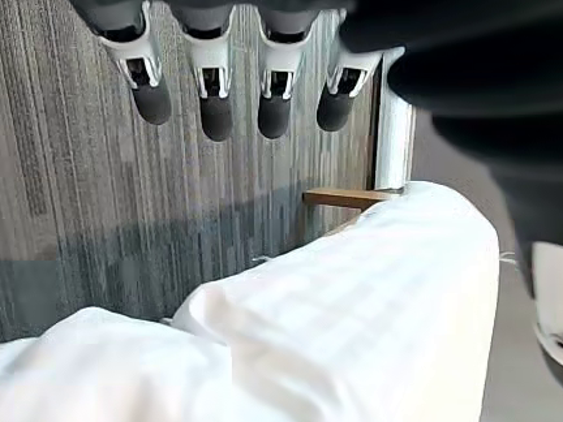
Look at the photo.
Q: Are the camera and point (389, 318) separated by more than 0.3 metres? Format: JSON
A: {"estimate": true}
Q: quick check: point (145, 254) or point (456, 11) closer to cam? Format: JSON
A: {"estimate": "point (456, 11)"}
Q: Is it the case that point (202, 219) lies farther from the camera than point (300, 401)? Format: JSON
A: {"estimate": true}
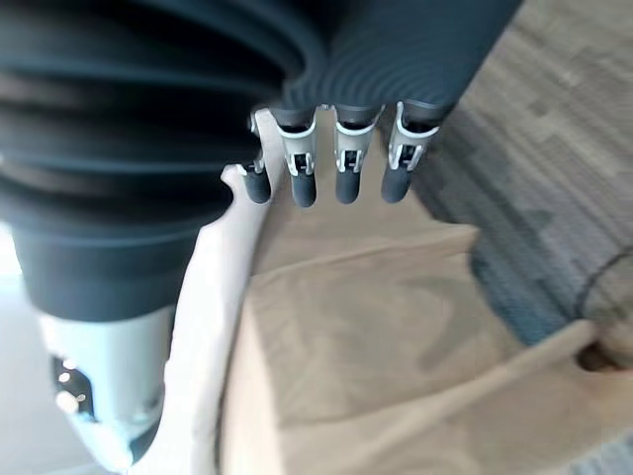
Q: Are the camera and point (590, 160) separated by more than 0.3 metres? Format: JSON
A: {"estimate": true}
Q: quick check: point (526, 202) or point (140, 205) closer to cam? Format: JSON
A: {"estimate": "point (140, 205)"}
Q: Is it the case that point (596, 42) lies farther from the camera than point (45, 281)? Format: JSON
A: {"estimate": true}
